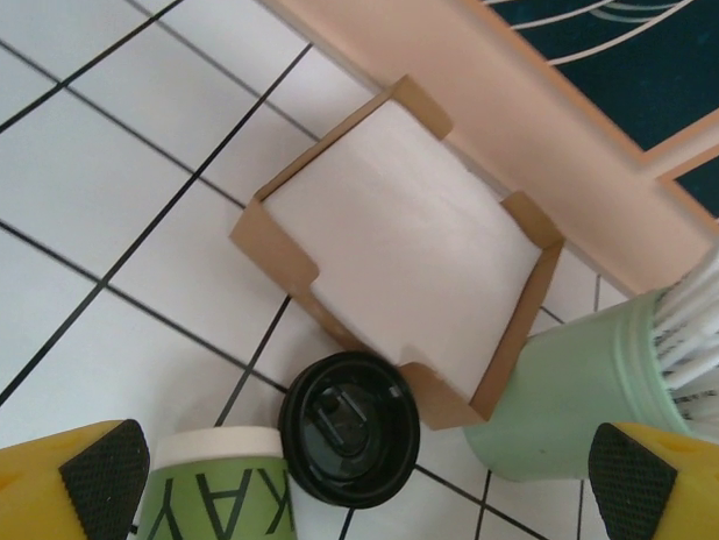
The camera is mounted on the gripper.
[request] Find out if the takeout coffee at (350, 430) is farther than 10 centimeters from the camera
Yes or no?
[reply] Yes
[request] Find out if the pale-green straw holder at (574, 390) is farther than 21 centimeters from the camera
Yes or no?
[reply] Yes
[request] Find out if the light-green cup at (219, 494) is farther than 8 centimeters from the camera
Yes or no?
[reply] Yes
[request] Find out if pixel (314, 99) is farther than 60 centimeters from the camera
Yes or no?
[reply] No
[request] Find out if pixel (363, 491) is farther than 10 centimeters from the camera
Yes or no?
[reply] Yes
[request] Find out if pixel (353, 407) is farther than 20 centimeters from the camera
Yes or no?
[reply] Yes
[request] Which is farther out, pixel (278, 91) or pixel (262, 222)?
[reply] Between pixel (278, 91) and pixel (262, 222), the greater distance from the camera belongs to pixel (278, 91).
